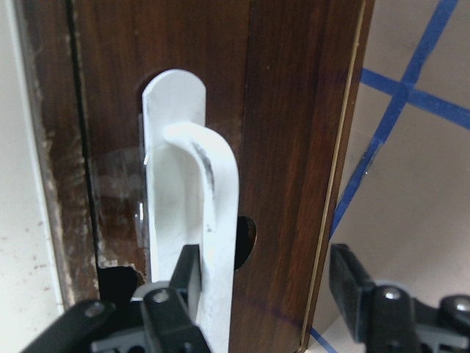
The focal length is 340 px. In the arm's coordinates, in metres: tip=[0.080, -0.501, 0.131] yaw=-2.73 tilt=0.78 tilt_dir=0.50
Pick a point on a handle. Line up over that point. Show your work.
Handle: at (213, 220)
Going straight down, the gripper lands at: (265, 258)
Gap right in the picture ≈ 0.002 m
Gap up in the picture ≈ 0.029 m
Picture right, in the arm's axes = (cos(yaw), sin(yaw)) = (cos(-2.73), sin(-2.73)) = (-0.916, -0.400)
Picture up, in the arm's axes = (-sin(yaw), cos(yaw)) = (0.400, -0.916)
Move = gap right × picture right + gap up × picture up = 0.002 × (-0.916, -0.400) + 0.029 × (0.400, -0.916) = (0.010, -0.027) m
New position = tip + move = (0.080, -0.501) + (0.010, -0.027) = (0.090, -0.528) m
Distance to move = √(0.010² + (-0.027)²) = 0.029 m
Lined up to begin with (within 0.02 m)? 0.029 ≥ 0.02, so no
